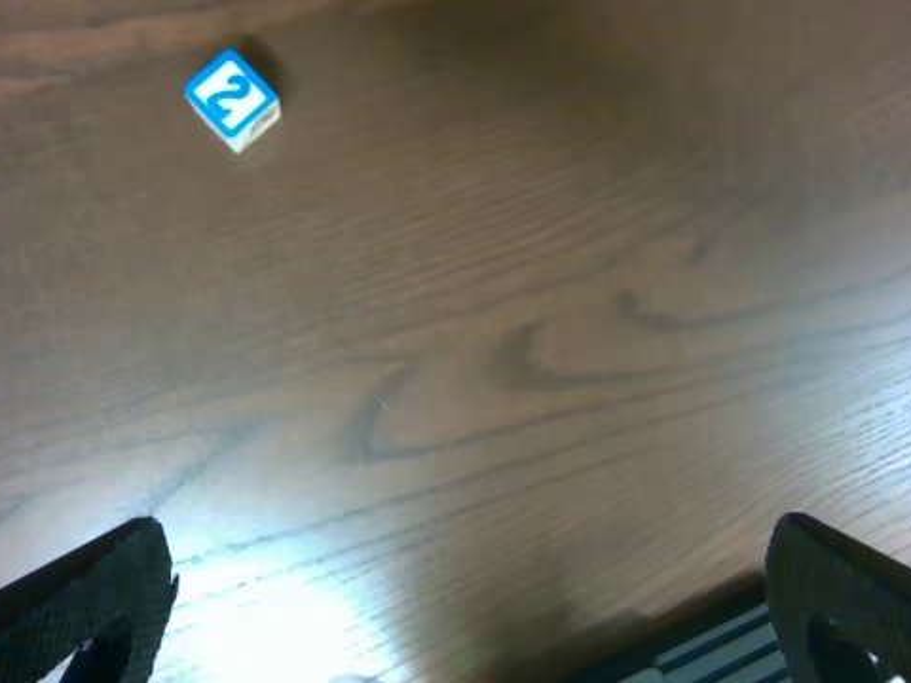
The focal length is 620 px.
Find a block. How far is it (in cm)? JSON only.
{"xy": [230, 95], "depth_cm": 27.2}
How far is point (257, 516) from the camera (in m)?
0.317
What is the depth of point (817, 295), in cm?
38.7
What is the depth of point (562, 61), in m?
0.338
